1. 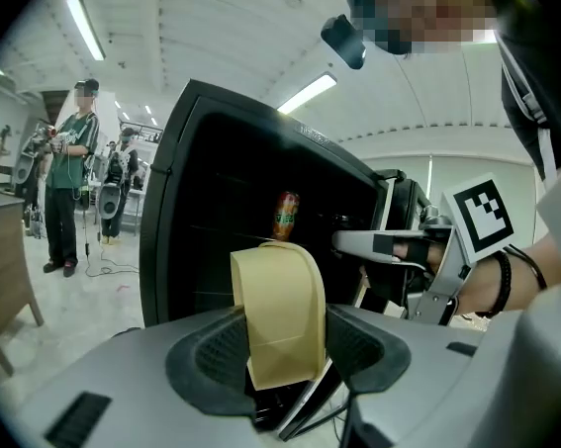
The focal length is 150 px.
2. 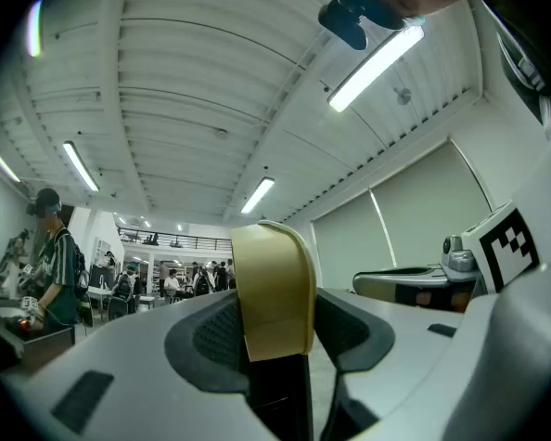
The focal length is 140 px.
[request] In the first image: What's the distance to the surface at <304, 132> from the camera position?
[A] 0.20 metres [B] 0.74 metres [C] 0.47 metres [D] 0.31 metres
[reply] [A]
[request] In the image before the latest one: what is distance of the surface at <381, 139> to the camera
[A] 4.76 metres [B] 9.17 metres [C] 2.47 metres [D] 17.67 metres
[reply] [C]
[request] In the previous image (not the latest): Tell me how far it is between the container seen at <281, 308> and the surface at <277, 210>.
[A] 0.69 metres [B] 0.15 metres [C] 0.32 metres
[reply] [C]
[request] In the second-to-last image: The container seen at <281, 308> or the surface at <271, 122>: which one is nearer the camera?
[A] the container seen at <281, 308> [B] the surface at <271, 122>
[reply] [A]
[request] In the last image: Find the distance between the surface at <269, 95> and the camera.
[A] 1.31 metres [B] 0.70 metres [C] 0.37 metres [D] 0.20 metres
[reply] [A]
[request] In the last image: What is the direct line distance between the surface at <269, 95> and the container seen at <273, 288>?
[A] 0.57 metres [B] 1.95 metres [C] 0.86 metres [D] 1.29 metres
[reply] [B]
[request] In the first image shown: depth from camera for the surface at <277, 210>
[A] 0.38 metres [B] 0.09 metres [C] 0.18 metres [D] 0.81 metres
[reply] [A]
